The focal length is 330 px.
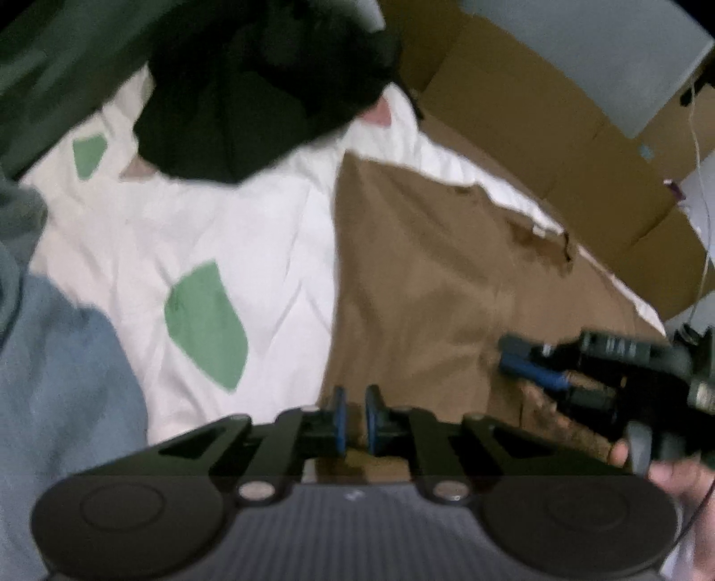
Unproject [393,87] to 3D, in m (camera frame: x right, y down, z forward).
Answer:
(0.046, -0.277, 0.341)

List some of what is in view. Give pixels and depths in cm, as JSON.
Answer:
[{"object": "brown cotton T-shirt", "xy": [416, 277], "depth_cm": 25.1}]

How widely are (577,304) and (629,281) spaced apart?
0.35 m

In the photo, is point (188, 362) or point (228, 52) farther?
point (228, 52)

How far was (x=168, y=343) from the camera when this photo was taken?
0.16m

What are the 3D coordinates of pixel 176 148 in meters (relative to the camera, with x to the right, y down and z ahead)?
(-0.151, -0.136, 0.222)

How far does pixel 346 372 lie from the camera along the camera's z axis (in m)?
0.20

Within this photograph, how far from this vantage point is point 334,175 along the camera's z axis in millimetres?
264

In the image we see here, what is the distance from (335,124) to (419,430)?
267 mm

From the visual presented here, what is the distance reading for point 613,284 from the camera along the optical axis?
0.44 meters

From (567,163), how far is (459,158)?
272 mm

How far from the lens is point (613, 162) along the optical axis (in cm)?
41.8

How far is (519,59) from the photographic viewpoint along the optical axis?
0.39 metres

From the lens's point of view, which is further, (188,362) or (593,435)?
(593,435)

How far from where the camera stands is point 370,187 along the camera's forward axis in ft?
0.87

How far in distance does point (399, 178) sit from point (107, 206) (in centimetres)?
25.3

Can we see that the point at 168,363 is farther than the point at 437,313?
No

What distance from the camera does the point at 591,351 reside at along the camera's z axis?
174 mm
